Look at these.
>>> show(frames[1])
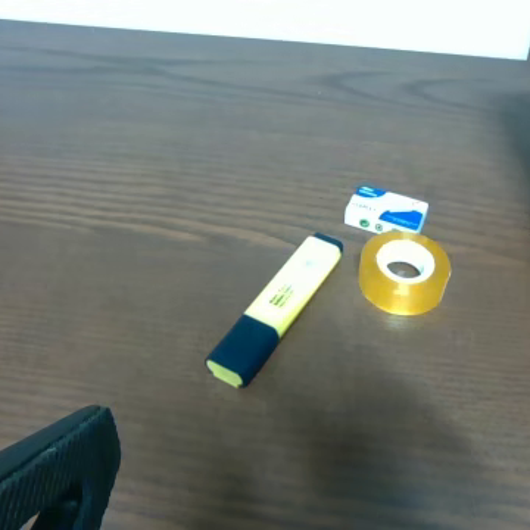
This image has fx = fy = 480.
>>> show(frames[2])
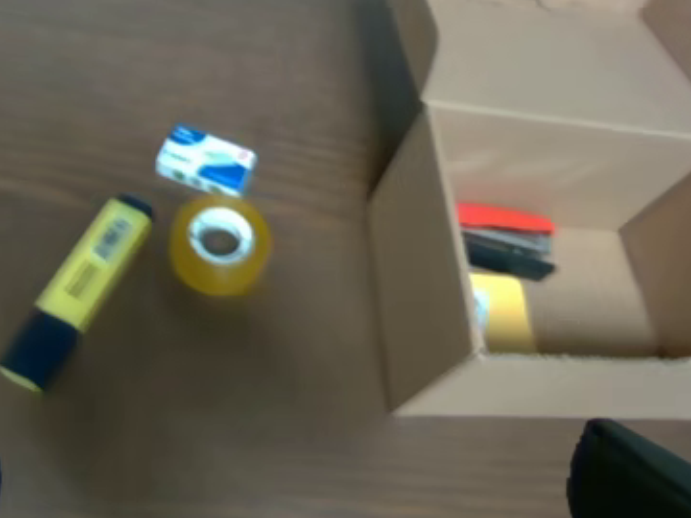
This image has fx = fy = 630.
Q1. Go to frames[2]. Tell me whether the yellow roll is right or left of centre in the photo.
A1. Left

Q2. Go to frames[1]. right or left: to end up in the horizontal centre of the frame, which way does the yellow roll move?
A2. Left

